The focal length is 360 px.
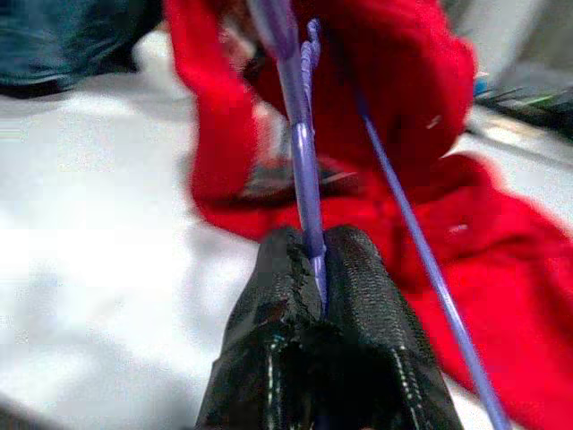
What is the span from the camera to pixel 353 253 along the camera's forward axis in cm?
7.7

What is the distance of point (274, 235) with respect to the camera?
8.6cm

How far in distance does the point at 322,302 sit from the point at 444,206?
0.187 meters

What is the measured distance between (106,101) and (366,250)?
298mm

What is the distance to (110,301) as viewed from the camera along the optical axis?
0.138 meters

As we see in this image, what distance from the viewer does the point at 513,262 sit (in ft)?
0.684

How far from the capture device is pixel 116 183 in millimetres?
205

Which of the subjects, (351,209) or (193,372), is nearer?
(193,372)

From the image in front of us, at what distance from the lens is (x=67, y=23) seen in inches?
12.54

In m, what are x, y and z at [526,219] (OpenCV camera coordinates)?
(0.166, 0.006, 0.242)

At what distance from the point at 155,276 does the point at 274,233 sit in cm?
8.9

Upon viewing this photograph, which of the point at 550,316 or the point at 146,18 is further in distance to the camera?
the point at 146,18

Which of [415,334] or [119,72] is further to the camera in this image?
[119,72]

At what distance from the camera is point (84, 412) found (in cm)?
10.3

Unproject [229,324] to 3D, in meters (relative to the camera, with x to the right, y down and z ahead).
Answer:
(-0.010, 0.021, 0.065)

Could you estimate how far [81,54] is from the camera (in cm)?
34.6
